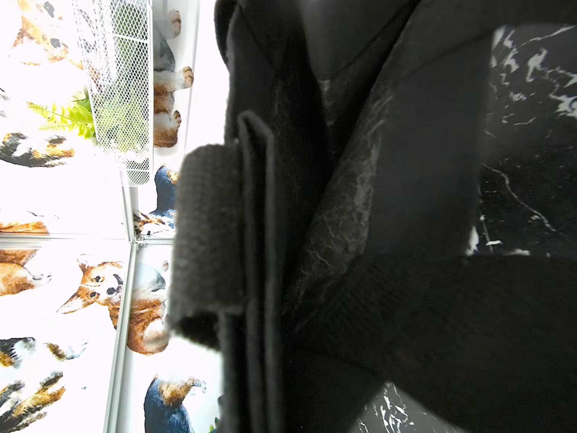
When the spot at pixel (265,396) and the spot at pixel (72,223) are compared by distance to the camera, the closer is the spot at pixel (265,396).
The depth of the spot at pixel (79,304) is 700 millimetres.
The distance between the camera and the spot at pixel (39,82) comes out to 443 millimetres.
The scene depth at the spot at pixel (117,131) is 465 millimetres.
Of the spot at pixel (70,125) and the spot at pixel (78,222), the lower depth value goes to the spot at pixel (70,125).
